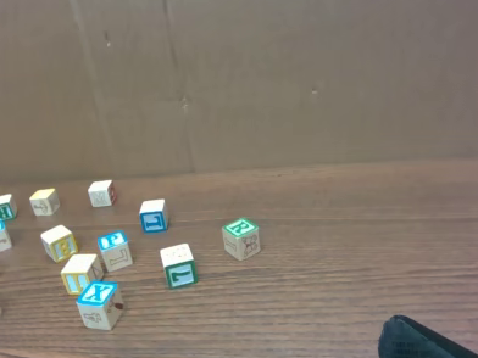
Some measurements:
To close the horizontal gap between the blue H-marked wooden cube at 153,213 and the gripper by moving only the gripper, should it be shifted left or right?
left
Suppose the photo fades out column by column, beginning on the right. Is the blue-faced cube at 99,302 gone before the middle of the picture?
no
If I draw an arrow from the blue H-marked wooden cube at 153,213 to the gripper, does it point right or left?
right
